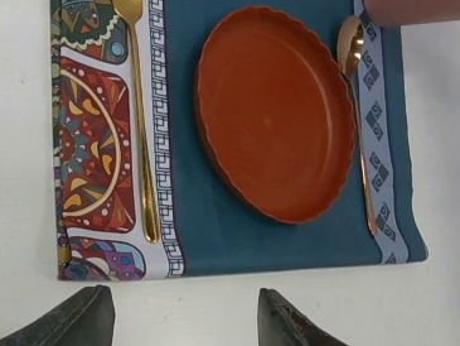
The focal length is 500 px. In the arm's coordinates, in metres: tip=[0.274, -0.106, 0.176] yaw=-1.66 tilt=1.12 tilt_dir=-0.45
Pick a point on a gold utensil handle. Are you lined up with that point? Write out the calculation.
Gold utensil handle: at (146, 176)
Spot straight below the gripper: (21, 294)
Error right in the picture ≈ 0.076 m
Error up in the picture ≈ 0.080 m
Picture right, in the arm's axes = (cos(yaw), sin(yaw)) = (cos(-1.66), sin(-1.66)) = (-0.089, -0.996)
Picture up, in the arm's axes = (-sin(yaw), cos(yaw)) = (0.996, -0.089)
Move = error right × picture right + error up × picture up = 0.076 × (-0.089, -0.996) + 0.080 × (0.996, -0.089) = (0.073, -0.083) m
Goal = tip + move = (0.274, -0.106) + (0.073, -0.083) = (0.347, -0.189) m
Distance to move = √(0.073² + (-0.083)²) = 0.111 m
Lined up (within 0.02 m)? 0.111 ≥ 0.02, so no
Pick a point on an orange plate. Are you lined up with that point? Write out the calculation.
Orange plate: at (275, 109)
Spot straight below the gripper: (21, 294)
Error right in the picture ≈ 0.200 m
Error up in the picture ≈ 0.157 m
Picture right, in the arm's axes = (cos(yaw), sin(yaw)) = (cos(-1.66), sin(-1.66)) = (-0.089, -0.996)
Picture up, in the arm's axes = (-sin(yaw), cos(yaw)) = (0.996, -0.089)
Move = error right × picture right + error up × picture up = 0.200 × (-0.089, -0.996) + 0.157 × (0.996, -0.089) = (0.139, -0.213) m
Goal = tip + move = (0.274, -0.106) + (0.139, -0.213) = (0.413, -0.319) m
Distance to move = √(0.139² + (-0.213)²) = 0.254 m
Lined up (within 0.02 m)? 0.254 ≥ 0.02, so no
